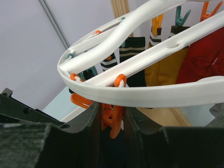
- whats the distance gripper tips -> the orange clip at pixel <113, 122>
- 2.5 centimeters
